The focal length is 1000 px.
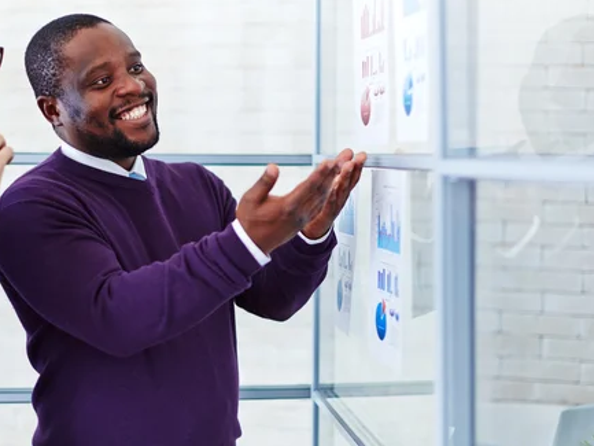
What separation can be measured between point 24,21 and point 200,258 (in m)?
1.39

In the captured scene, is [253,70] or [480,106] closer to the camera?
[480,106]

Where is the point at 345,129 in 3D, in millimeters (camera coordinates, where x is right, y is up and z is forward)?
(106, 207, 2207)

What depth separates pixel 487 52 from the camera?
1.32 metres

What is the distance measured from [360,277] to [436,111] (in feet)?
2.12

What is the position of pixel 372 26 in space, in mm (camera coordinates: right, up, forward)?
(145, 378, 1921)

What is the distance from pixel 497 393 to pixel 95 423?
68 cm

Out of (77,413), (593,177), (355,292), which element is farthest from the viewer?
(355,292)

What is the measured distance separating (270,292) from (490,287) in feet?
2.10

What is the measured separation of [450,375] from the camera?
146 centimetres

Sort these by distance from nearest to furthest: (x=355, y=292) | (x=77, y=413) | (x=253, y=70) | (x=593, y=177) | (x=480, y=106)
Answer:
(x=593, y=177)
(x=480, y=106)
(x=77, y=413)
(x=355, y=292)
(x=253, y=70)

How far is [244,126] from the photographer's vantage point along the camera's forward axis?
2.60 meters

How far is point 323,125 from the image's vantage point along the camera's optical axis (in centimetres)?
246

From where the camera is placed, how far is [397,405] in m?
1.79

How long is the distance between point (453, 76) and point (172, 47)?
4.27 feet

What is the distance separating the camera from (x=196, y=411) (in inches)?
66.0

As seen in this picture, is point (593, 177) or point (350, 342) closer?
point (593, 177)

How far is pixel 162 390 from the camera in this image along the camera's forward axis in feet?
5.43

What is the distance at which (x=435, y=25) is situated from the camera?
1.48m

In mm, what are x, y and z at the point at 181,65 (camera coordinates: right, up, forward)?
(-302, 413, 2603)

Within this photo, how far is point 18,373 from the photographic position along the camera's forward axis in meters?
2.61

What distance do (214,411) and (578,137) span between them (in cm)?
88
